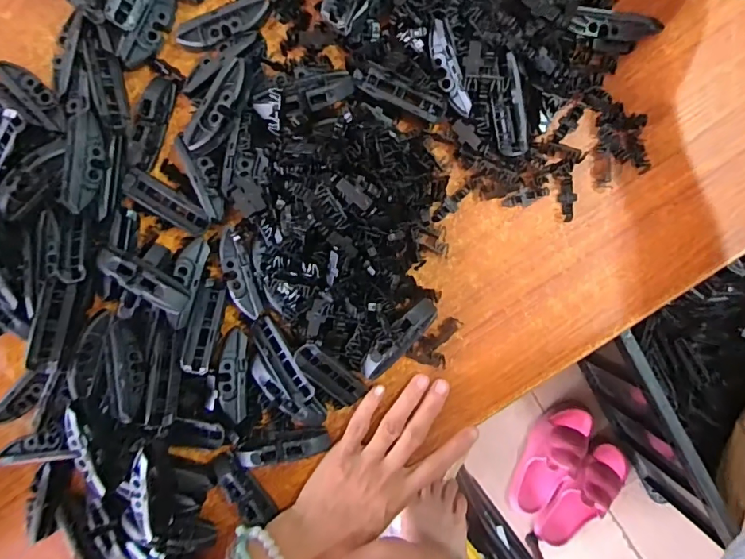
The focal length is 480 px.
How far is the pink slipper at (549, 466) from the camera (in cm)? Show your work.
Edges: (570, 408), (531, 514)
Real size across the line of sight ~ 21.9 cm
Apparent size = sqrt((570 - 531)**2 + (514 - 408)**2) = 113 px
Depth = focal length * real size / apparent size = 480 * 21.9 / 113 = 93.0 cm
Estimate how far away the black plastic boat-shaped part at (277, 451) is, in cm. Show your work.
Edges: (236, 457), (330, 438)
Real size across the line of sight ~ 7.4 cm
Apparent size = sqrt((330 - 236)**2 + (457 - 438)**2) = 96 px
Depth = focal length * real size / apparent size = 480 * 7.4 / 96 = 37.0 cm
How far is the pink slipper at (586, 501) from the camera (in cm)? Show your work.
Edges: (624, 455), (540, 540)
Real size across the line of sight ~ 23.0 cm
Apparent size = sqrt((624 - 540)**2 + (540 - 455)**2) = 120 px
Depth = focal length * real size / apparent size = 480 * 23.0 / 120 = 92.0 cm
